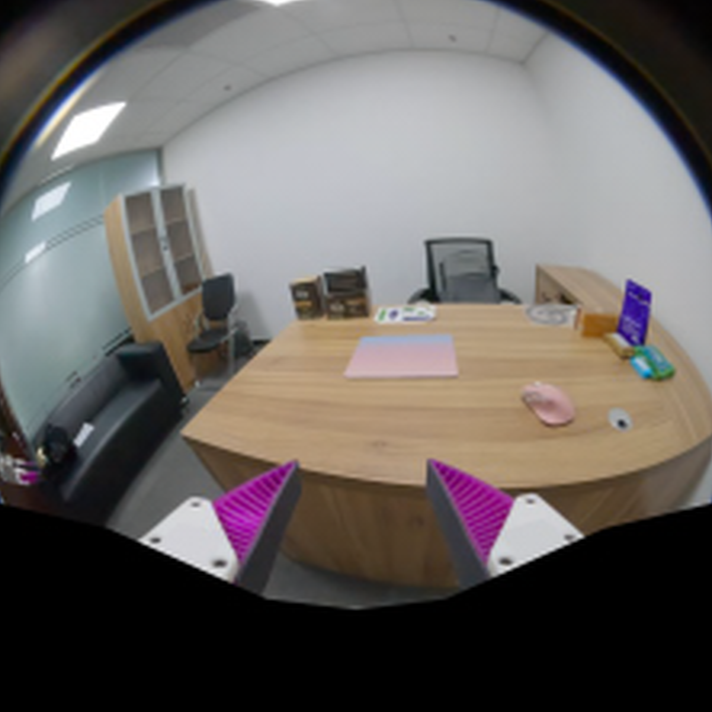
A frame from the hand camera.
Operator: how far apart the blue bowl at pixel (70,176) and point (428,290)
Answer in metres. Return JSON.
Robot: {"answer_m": null}
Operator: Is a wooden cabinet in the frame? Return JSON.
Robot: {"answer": true}
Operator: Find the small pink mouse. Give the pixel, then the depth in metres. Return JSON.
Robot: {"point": [550, 405], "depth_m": 0.41}
